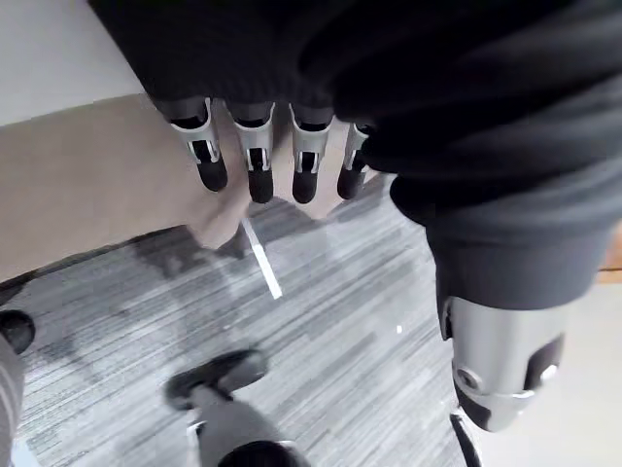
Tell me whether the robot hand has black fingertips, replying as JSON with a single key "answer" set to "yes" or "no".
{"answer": "yes"}
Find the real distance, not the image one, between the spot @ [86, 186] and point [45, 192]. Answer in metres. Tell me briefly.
Looks like 0.017 meters.
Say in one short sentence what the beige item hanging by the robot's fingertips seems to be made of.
It seems to be made of fabric.
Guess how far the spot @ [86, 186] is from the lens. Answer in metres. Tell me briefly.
It's 0.157 meters away.
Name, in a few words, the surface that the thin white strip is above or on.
The grey streaked floor
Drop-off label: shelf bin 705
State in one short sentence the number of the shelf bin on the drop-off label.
The shelf bin number is 705.
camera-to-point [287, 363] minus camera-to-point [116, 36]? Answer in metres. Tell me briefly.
0.622 meters behind.
